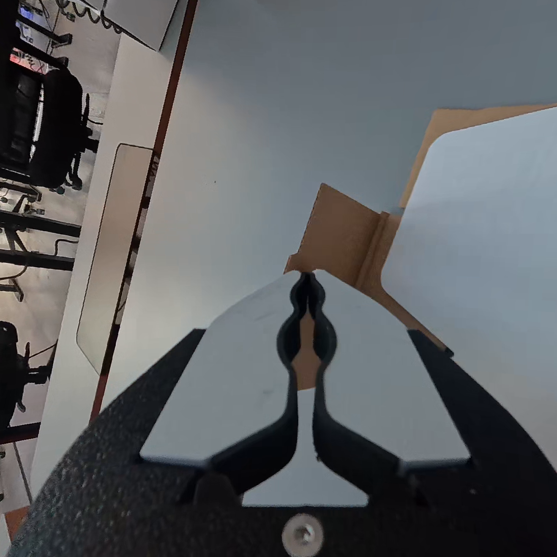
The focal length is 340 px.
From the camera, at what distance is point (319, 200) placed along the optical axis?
138mm

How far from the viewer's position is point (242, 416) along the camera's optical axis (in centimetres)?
6.9

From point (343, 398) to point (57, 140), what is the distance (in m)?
1.997

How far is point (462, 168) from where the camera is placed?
149mm

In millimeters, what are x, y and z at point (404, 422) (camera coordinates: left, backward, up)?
(-26, -66, -30)

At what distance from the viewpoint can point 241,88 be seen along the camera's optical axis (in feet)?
0.897

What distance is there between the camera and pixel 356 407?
0.227 feet

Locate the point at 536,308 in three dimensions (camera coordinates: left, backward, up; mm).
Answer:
(-100, -122, -12)

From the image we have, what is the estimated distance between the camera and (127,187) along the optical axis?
0.402 meters

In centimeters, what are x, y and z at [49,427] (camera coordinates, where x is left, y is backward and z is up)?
(32.0, -49.9, -21.3)

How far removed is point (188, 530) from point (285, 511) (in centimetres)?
1.4

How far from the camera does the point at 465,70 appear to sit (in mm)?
155

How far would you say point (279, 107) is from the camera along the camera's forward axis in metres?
0.241

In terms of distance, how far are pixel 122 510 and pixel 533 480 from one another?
70 millimetres

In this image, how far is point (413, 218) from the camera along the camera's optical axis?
0.533ft
